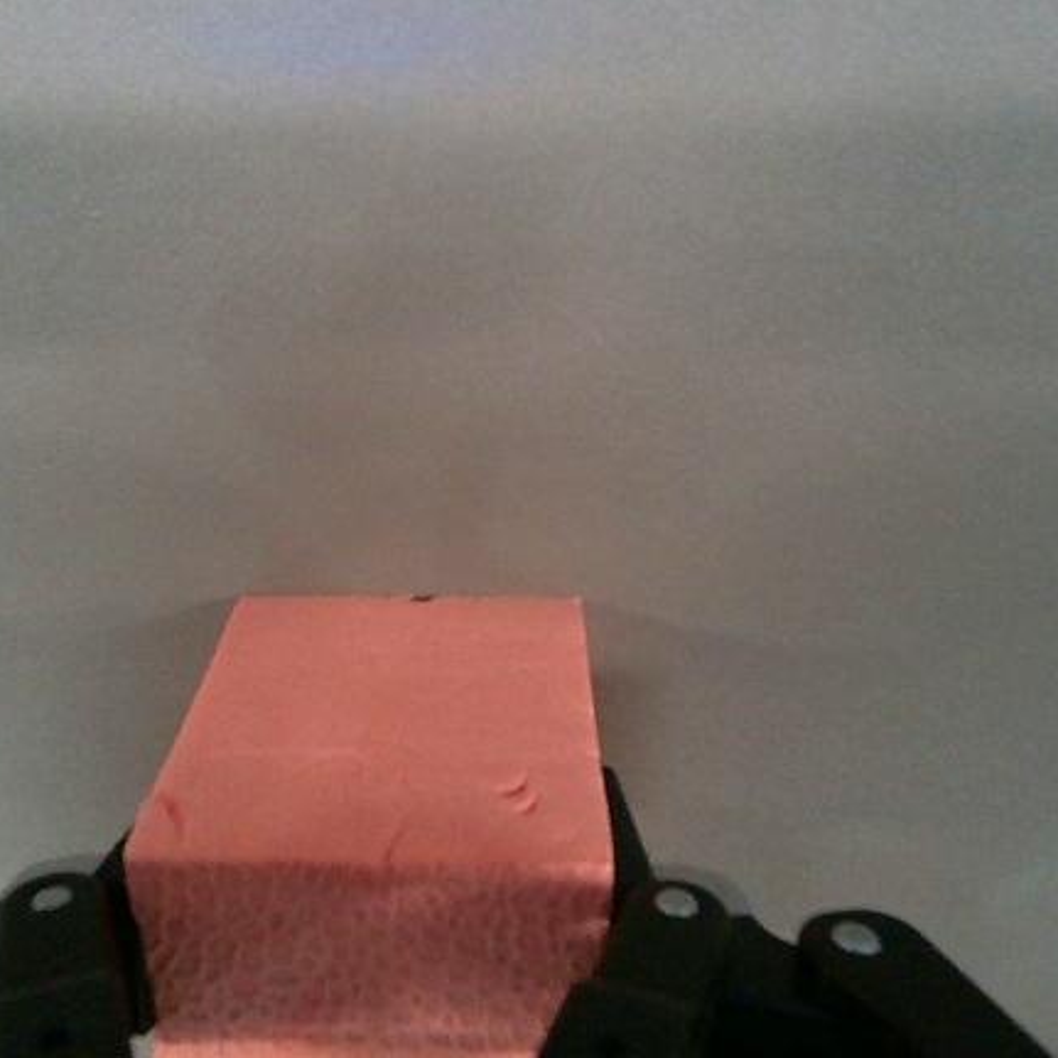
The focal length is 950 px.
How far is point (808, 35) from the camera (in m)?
0.118
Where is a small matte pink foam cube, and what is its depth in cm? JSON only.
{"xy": [369, 848], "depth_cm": 11.5}
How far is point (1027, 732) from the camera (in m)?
0.168
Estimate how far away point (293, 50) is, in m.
0.121
